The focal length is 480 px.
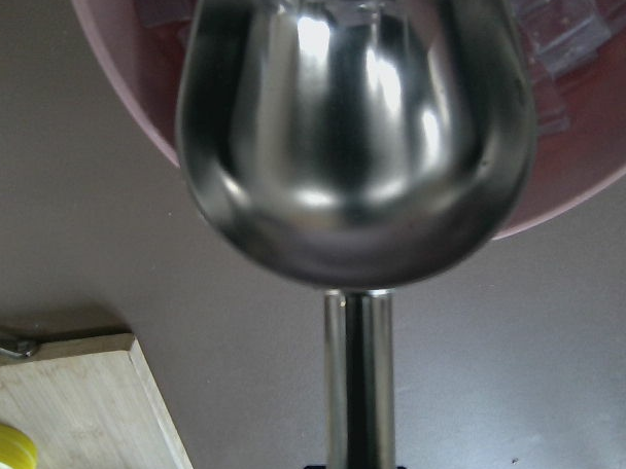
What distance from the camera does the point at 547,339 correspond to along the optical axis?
1.111 feet

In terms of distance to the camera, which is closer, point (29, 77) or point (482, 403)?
point (29, 77)

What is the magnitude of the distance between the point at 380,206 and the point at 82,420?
292 millimetres

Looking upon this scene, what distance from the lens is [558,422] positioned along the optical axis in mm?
390

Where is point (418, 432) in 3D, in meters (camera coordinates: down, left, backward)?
(0.160, -0.085, -0.384)

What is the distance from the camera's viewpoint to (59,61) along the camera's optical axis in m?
0.218

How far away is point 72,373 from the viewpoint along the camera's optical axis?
0.297m

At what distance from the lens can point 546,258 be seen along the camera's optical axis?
300 mm

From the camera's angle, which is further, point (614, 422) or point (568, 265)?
point (614, 422)

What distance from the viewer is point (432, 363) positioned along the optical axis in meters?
0.343

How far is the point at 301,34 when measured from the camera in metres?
0.120

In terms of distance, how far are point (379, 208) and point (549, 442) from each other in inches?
15.14

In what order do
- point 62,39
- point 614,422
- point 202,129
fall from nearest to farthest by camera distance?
point 202,129 → point 62,39 → point 614,422

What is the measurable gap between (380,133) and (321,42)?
0.089 ft

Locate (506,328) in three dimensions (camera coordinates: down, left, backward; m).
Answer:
(0.065, -0.134, -0.330)

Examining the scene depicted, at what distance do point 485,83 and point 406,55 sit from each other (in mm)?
24

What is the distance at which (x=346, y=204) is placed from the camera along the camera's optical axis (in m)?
0.123

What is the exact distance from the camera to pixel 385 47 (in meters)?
0.121

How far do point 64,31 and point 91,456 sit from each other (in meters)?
0.284

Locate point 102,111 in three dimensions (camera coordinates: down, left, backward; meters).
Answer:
(-0.060, 0.103, -0.232)

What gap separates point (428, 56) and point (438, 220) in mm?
43

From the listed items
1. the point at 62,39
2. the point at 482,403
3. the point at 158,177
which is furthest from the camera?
the point at 482,403

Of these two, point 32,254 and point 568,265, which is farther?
point 568,265
